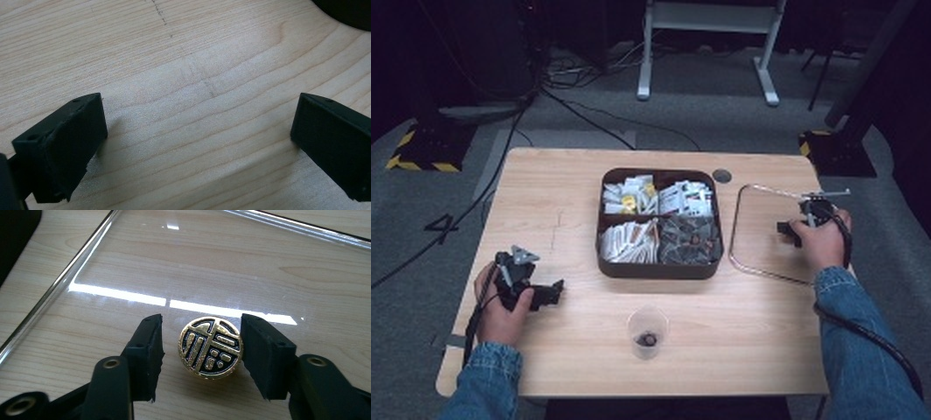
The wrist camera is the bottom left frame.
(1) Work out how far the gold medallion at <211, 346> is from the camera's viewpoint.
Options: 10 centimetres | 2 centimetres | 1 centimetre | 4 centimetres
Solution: 10 centimetres
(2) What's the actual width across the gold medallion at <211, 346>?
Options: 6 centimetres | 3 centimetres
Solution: 3 centimetres
